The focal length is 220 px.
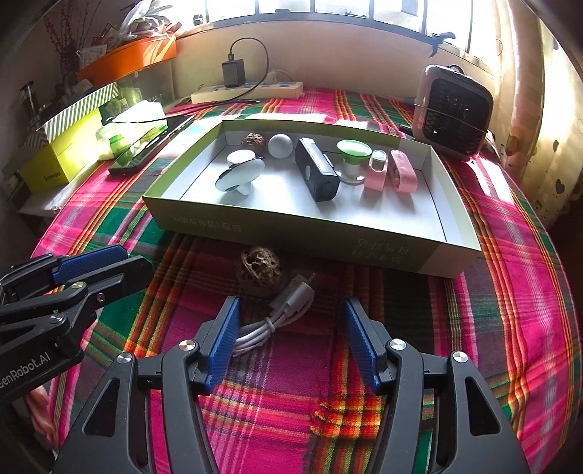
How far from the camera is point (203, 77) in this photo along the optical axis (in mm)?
463

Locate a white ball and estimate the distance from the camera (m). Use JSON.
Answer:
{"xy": [280, 145], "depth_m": 0.212}

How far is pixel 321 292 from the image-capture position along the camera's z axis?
0.444 ft

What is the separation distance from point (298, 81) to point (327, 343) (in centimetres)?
58.8

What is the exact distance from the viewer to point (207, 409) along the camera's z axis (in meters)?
0.090

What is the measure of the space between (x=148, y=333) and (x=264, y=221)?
105 mm

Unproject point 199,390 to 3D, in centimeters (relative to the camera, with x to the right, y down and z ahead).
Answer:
(-3.1, 5.0, 6.1)

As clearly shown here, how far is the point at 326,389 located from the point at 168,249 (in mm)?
146

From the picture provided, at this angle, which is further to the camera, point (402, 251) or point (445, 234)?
point (445, 234)

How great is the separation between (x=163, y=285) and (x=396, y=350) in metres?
0.145

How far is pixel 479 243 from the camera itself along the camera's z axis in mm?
159

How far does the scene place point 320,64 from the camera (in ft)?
1.382

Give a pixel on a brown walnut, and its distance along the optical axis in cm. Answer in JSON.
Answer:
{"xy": [253, 140], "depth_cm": 21.1}

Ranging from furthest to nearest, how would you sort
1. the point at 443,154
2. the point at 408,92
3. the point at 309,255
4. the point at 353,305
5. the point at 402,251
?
the point at 408,92
the point at 443,154
the point at 309,255
the point at 402,251
the point at 353,305

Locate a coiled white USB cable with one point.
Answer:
[276, 317]

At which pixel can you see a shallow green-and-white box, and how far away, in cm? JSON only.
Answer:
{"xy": [313, 233], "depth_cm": 13.0}

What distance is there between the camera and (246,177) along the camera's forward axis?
0.561 ft

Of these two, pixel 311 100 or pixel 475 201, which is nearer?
pixel 475 201

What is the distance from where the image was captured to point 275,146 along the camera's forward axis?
0.213 m

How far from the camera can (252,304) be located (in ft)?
0.427

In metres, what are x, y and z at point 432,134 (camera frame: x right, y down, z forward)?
(0.203, -0.157, 0.244)
